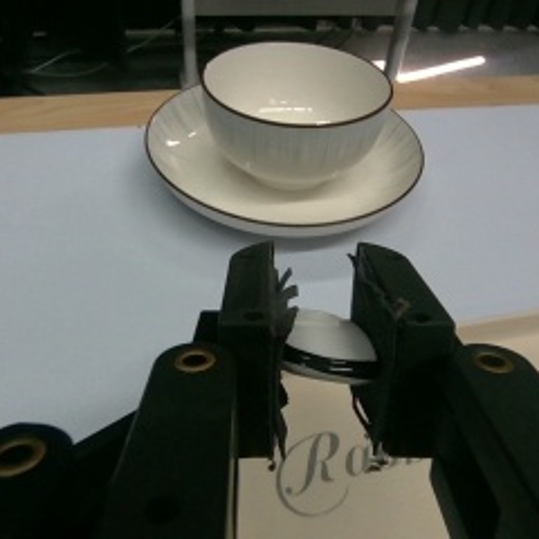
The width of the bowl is 10.1 cm.
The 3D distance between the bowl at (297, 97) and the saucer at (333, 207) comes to 8.7 cm.
